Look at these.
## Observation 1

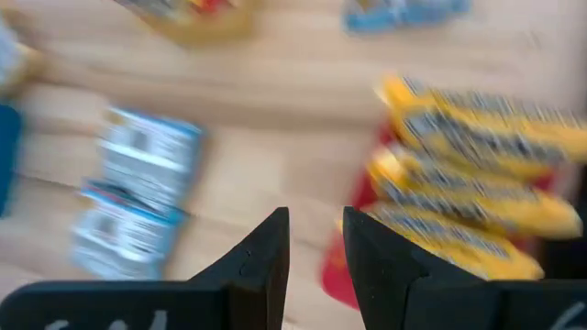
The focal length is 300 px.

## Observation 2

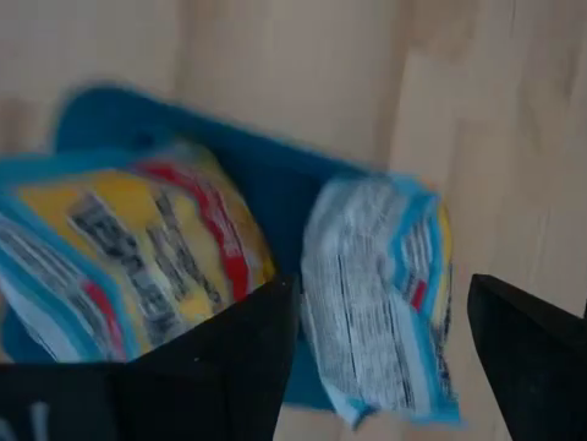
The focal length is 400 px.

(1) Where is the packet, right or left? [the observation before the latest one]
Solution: Right.
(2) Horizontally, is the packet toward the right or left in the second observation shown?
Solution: Left.
